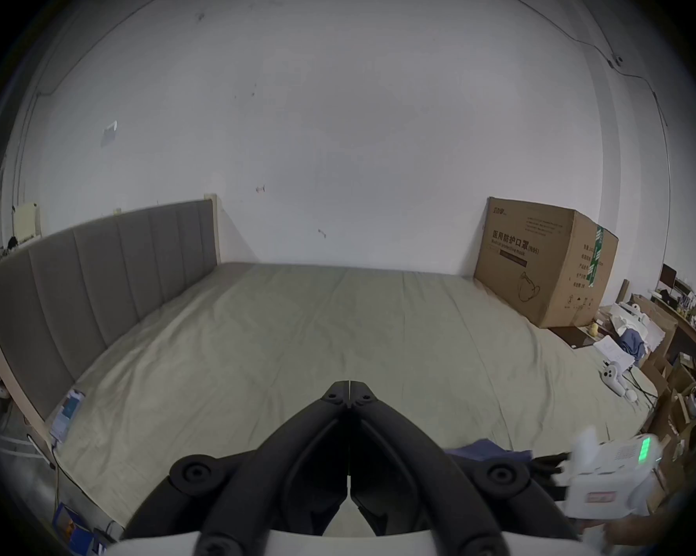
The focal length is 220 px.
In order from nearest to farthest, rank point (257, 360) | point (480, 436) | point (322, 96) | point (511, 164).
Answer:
point (480, 436) < point (257, 360) < point (322, 96) < point (511, 164)

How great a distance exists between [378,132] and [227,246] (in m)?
1.006

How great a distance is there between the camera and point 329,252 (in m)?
1.174

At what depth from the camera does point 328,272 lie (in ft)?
3.479

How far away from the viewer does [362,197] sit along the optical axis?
108.3cm

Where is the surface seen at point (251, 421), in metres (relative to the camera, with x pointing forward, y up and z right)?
(0.309, -0.246, -0.169)

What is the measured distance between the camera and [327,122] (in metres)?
0.937

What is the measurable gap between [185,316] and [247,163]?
82.2cm

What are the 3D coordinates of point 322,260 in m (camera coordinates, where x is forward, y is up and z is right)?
(1.188, 0.095, -0.136)

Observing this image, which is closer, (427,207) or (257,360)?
(257,360)

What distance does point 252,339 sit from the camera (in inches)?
20.86

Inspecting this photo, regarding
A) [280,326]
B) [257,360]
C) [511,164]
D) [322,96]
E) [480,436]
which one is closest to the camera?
[480,436]

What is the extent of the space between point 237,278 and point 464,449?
990 millimetres

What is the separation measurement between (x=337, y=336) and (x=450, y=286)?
2.310ft

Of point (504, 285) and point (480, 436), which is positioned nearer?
point (480, 436)

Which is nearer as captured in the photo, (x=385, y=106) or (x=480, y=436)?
(x=480, y=436)

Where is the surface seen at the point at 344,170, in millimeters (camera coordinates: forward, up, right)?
(1031, 537, -17)

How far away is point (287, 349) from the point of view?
1.679 ft

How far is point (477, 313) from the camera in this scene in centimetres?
75.8

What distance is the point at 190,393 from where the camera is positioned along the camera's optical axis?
1.090ft

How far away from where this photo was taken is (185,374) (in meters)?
0.373

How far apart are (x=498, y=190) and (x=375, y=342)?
3.891 feet

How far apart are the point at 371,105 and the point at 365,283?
904mm
